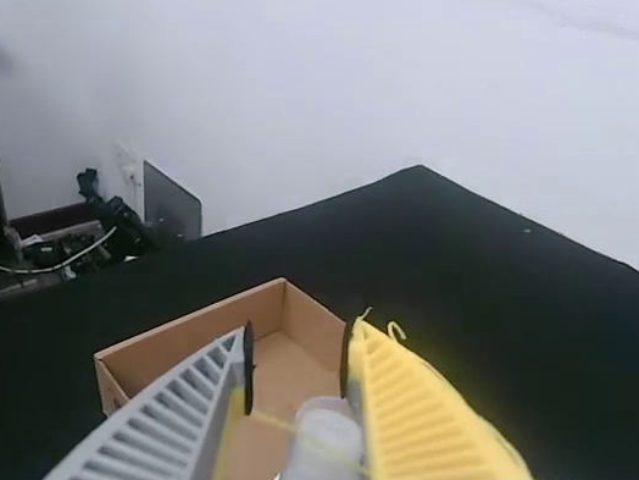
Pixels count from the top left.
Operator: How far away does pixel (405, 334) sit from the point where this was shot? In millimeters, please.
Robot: 504 millimeters
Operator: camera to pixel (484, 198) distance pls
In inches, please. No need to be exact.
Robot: 30 inches
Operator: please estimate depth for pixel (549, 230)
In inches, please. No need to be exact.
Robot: 28 inches
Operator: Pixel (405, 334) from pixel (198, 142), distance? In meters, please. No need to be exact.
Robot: 0.86 meters
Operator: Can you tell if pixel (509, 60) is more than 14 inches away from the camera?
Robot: yes
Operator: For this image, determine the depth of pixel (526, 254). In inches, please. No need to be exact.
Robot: 26 inches
